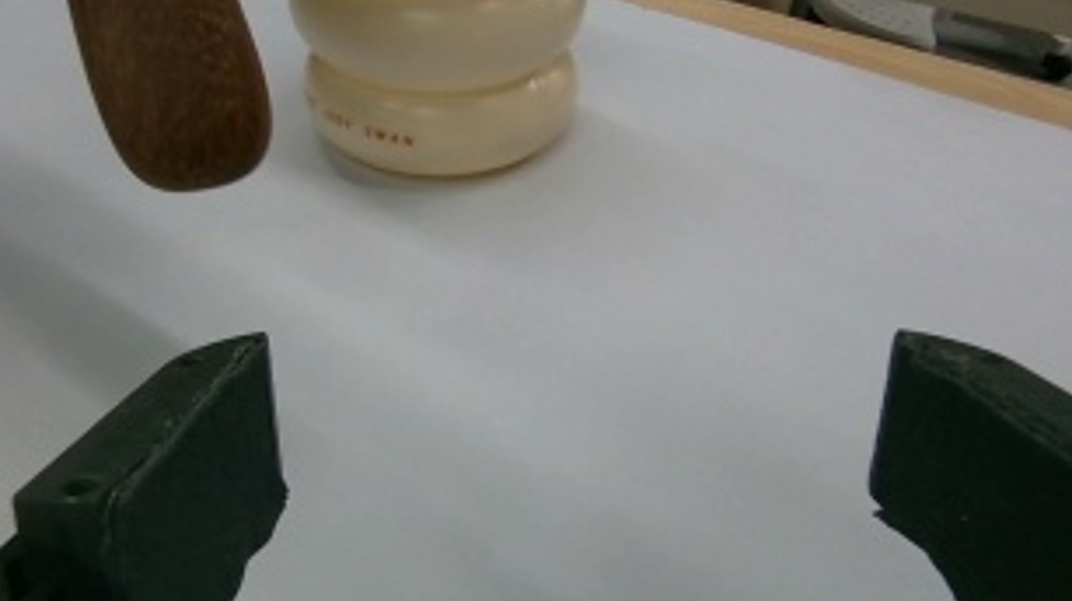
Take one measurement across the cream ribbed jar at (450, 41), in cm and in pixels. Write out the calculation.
Physical size ≈ 9.0 cm
Edge pixels: (305, 41), (574, 41)
Apparent size = 574 − 305 = 269 px
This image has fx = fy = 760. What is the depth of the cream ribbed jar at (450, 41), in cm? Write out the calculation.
Distance from the camera = focal length × physical size / apparent size = 760 × 9.0 / 269 = 25.4 cm
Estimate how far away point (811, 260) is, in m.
0.25
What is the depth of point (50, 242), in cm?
24.1
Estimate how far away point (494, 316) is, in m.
0.22
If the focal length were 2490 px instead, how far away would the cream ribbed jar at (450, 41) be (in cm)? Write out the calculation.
Distance from the camera = focal length × physical size / apparent size = 2490 × 9.0 / 269 = 83.3 cm
